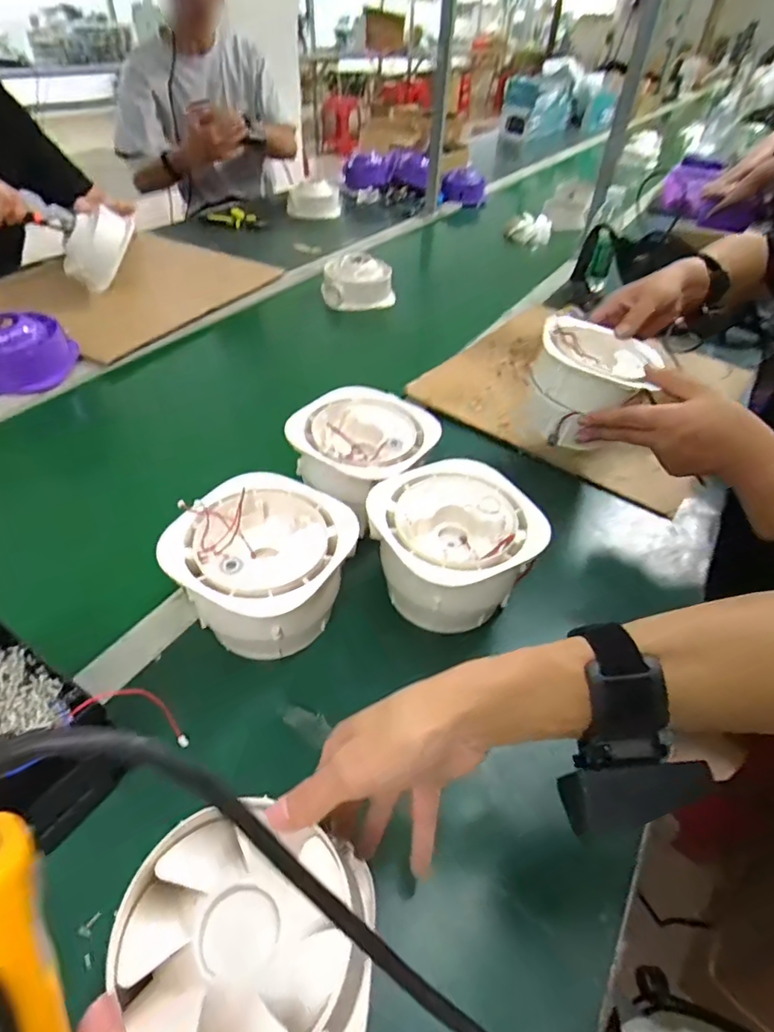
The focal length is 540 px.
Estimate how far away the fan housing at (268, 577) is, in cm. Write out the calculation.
Opposite edges: (163, 532), (333, 609)
True size: about 16.3 cm
Size in the image = sqrt((333 - 163)^2 + (609 - 532)^2) = 187 px
Depth = focal length * true size / size in the image = 540 * 16.3 / 187 = 47.1 cm
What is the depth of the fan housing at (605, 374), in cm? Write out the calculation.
Opposite edges: (609, 328), (566, 448)
True size: about 14.7 cm
Size in the image = sqrt((609 - 566)^2 + (448 - 328)^2) = 127 px
Depth = focal length * true size / size in the image = 540 * 14.7 / 127 = 62.5 cm
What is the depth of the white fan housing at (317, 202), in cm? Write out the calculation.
Opposite edges: (287, 202), (341, 202)
True size: about 14.5 cm
Size in the image = 341 - 287 = 54 px
Depth = focal length * true size / size in the image = 540 * 14.5 / 54 = 145.0 cm
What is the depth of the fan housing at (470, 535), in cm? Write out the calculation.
Opposite edges: (369, 534), (551, 534)
True size: about 16.8 cm
Size in the image = 551 - 369 = 182 px
Depth = focal length * true size / size in the image = 540 * 16.8 / 182 = 49.8 cm
